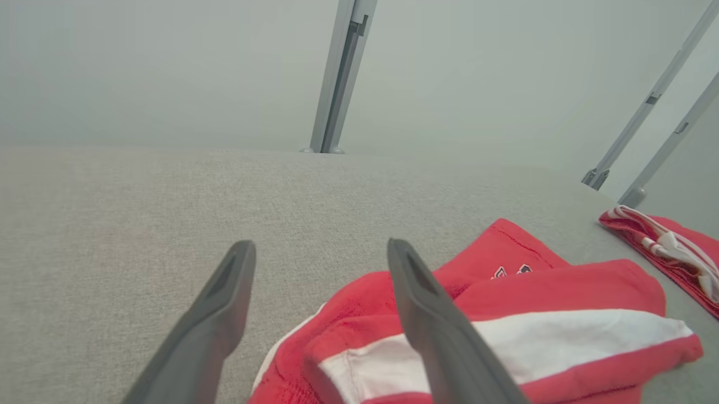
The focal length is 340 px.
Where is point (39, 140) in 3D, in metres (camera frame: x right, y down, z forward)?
(-0.541, -0.108, 0.523)

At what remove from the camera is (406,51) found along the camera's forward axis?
28.84 inches

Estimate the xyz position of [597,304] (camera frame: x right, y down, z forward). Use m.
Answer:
(0.161, 0.070, 0.238)

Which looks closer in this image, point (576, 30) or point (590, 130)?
point (576, 30)

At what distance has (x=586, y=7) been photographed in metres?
0.849

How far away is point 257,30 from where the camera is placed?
585mm

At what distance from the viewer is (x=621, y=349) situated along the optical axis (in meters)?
0.204

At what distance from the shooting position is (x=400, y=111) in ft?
2.668

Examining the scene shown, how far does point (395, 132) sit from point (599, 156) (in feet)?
2.747

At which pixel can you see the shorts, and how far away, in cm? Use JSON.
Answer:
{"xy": [563, 335], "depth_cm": 19.2}

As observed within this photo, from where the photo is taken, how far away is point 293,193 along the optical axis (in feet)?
1.055

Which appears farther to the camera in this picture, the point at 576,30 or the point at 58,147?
the point at 576,30

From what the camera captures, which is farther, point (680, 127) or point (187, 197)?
point (680, 127)

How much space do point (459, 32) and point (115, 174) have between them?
2.357 ft

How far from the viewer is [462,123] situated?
91.0 centimetres

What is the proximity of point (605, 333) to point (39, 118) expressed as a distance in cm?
76.6

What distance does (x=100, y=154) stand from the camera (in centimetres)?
30.9

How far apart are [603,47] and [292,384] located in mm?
1147
